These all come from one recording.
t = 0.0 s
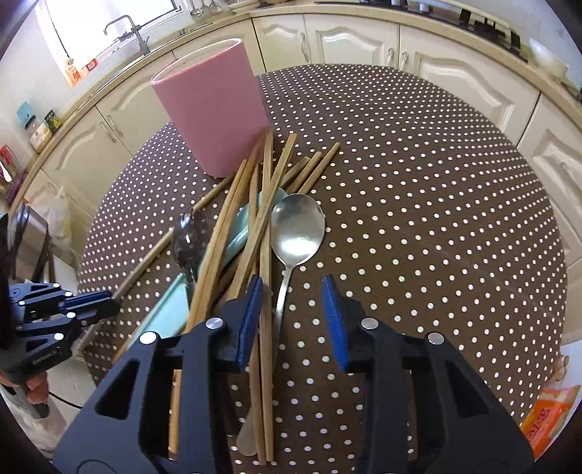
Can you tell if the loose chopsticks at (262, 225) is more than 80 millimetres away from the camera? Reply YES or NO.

YES

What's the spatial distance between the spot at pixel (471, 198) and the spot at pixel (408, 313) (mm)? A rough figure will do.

116 millimetres

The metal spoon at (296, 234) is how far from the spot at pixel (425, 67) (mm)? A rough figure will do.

644 millimetres

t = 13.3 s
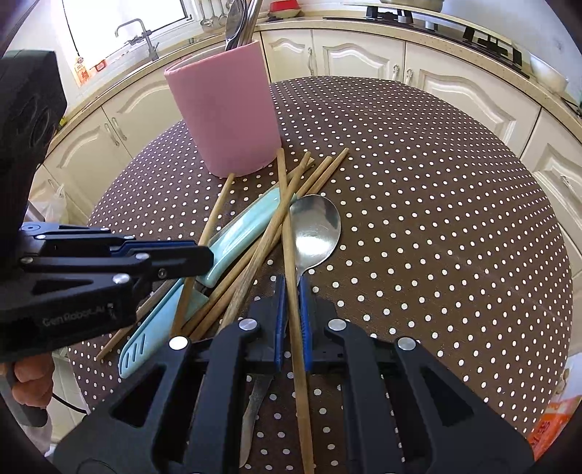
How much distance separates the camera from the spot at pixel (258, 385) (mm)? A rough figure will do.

98 millimetres

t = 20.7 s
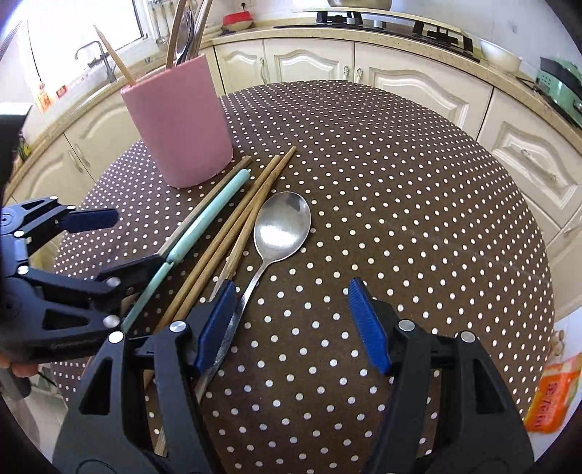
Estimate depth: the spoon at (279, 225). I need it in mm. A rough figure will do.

149 millimetres

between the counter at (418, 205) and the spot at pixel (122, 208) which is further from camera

The spot at pixel (122, 208)

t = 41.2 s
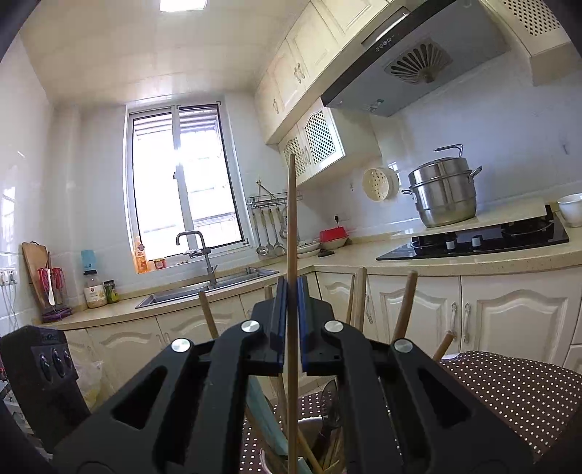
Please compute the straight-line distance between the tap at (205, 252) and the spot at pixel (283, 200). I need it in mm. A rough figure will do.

718 millimetres

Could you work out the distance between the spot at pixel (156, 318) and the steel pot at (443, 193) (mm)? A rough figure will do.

1250 millimetres

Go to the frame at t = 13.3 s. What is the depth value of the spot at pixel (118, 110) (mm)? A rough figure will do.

692 millimetres

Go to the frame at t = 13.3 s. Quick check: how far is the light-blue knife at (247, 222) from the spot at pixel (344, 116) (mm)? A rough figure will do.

176 millimetres

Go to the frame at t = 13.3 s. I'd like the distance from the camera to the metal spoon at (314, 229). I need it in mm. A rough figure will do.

150 millimetres

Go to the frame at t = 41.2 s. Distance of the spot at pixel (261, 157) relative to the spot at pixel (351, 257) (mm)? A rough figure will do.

1098 millimetres

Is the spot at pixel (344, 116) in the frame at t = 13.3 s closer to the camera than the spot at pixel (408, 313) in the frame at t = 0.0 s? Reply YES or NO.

NO

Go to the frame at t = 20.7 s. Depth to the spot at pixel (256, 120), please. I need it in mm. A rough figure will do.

260 millimetres

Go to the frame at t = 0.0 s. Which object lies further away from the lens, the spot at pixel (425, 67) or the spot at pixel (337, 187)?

The spot at pixel (425, 67)

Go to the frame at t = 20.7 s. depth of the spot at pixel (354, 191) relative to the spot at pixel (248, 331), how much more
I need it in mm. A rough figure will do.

56 millimetres

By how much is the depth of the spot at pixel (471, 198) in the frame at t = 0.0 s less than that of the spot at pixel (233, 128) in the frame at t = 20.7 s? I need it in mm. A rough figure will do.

109 millimetres

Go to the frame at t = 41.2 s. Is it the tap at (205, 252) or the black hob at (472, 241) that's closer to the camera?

The black hob

